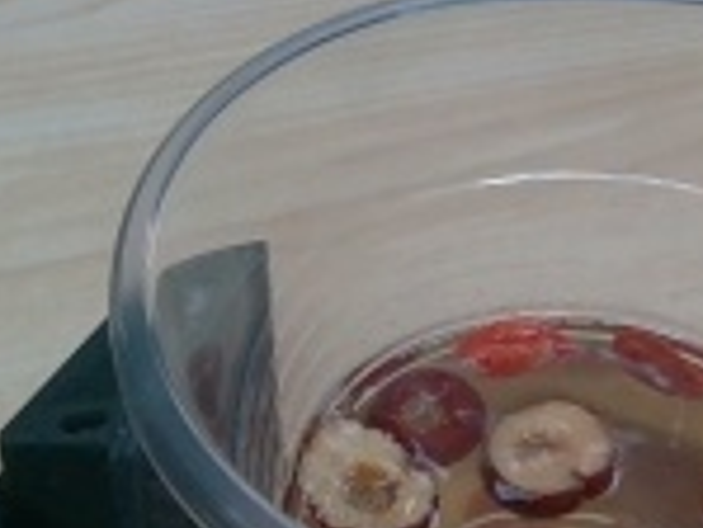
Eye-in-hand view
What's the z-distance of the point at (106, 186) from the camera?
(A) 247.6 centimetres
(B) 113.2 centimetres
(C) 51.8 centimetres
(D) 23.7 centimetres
(D)
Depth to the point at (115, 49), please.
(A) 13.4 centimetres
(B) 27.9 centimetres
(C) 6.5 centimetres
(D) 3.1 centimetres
(B)
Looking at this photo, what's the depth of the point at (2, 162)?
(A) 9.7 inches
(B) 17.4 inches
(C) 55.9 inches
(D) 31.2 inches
(A)
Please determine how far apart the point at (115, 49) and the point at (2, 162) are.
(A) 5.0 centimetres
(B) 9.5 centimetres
(A)
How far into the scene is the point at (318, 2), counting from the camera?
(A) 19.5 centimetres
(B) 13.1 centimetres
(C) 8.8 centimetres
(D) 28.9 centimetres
(D)
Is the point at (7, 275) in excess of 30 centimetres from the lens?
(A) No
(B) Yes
(A)
